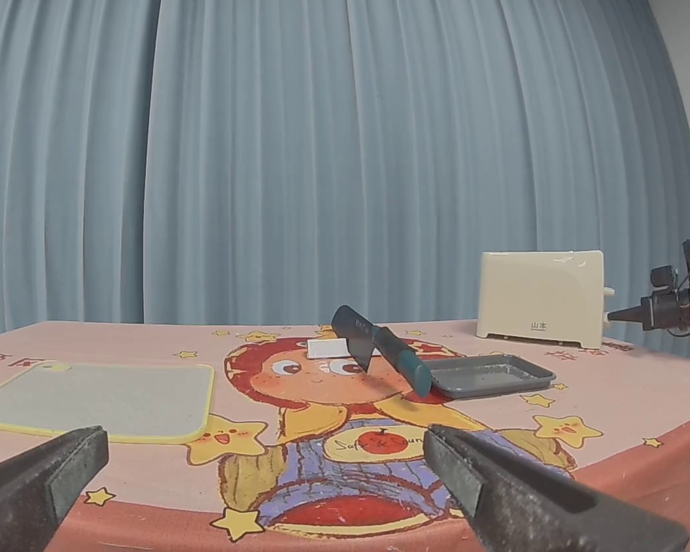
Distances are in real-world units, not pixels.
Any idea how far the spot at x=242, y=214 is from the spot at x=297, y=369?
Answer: 84.1 centimeters
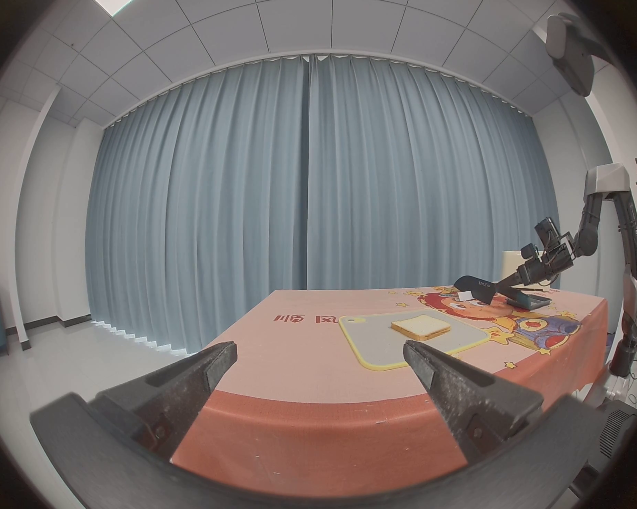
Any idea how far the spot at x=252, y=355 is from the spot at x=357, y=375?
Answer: 15.0 centimeters
